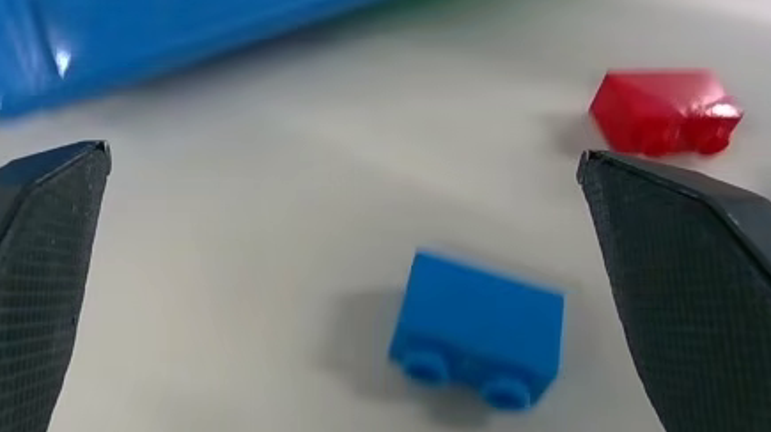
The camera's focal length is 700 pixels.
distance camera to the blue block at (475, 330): 13.5 cm
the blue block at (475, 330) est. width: 3.1 cm
